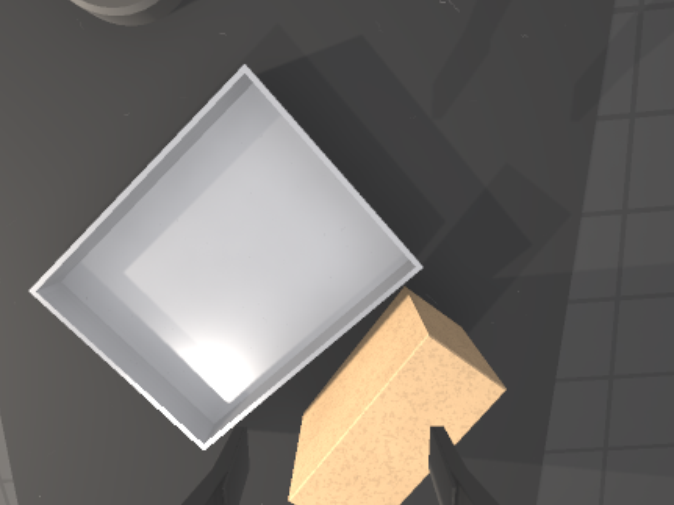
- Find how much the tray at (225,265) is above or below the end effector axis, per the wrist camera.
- 39 millimeters up
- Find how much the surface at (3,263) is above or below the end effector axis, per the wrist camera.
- 39 millimeters up
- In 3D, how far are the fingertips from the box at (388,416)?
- around 65 millimeters
